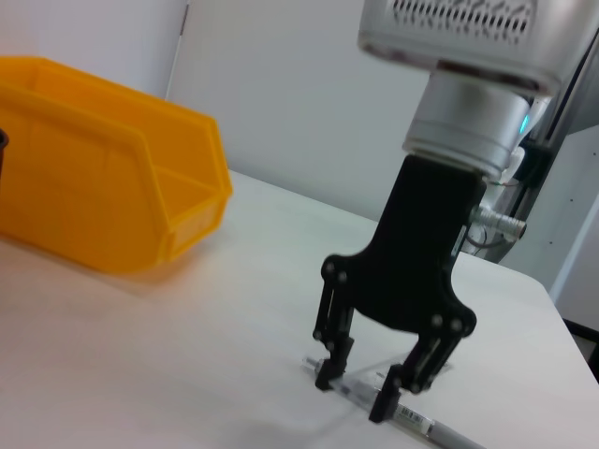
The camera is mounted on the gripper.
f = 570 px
Query: Looking at this photo, what's the depth of the surface at (92, 21)?
(A) 30.9 cm (B) 62.3 cm (C) 253.4 cm (D) 125.7 cm
Result: B
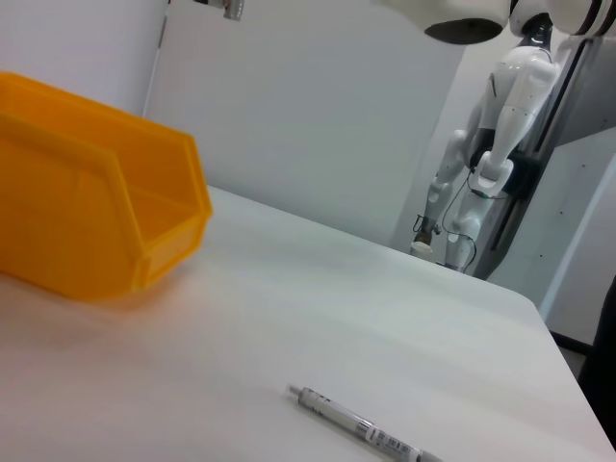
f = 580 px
Query: Looking at this photo, what's the depth of the surface at (591, 165)?
(A) 193.9 cm (B) 127.3 cm
Result: A
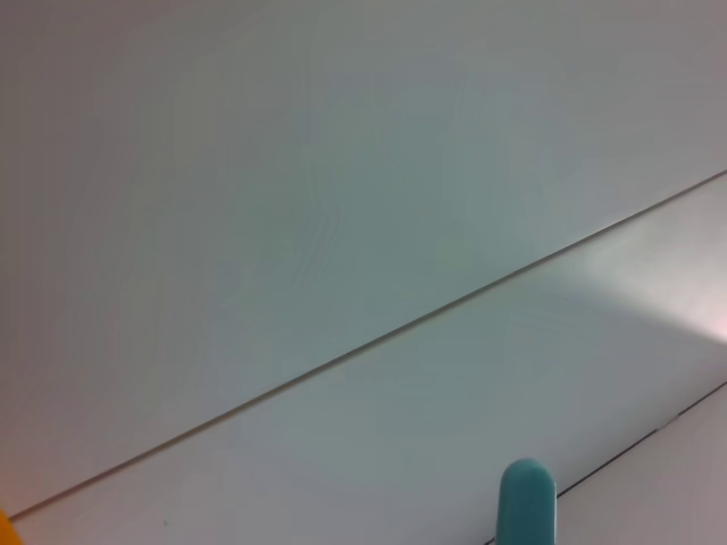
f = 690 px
Query: Looking at this photo, what's the depth of the surface at (100, 273)?
(A) 20.8 cm (B) 41.4 cm
Result: B
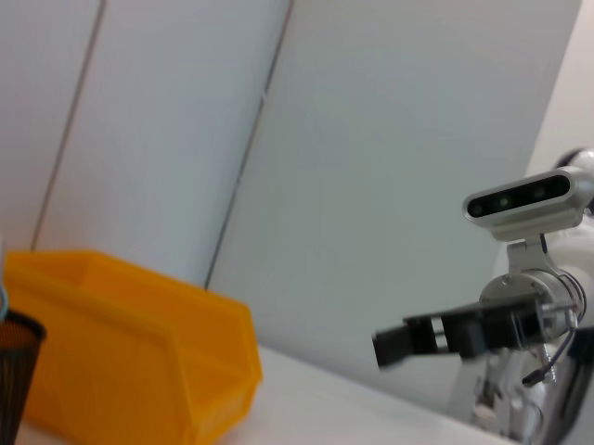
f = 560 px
Query: Looking at this photo, what's the depth of the surface at (406, 308)?
(A) 43.1 cm (B) 82.2 cm
Result: B
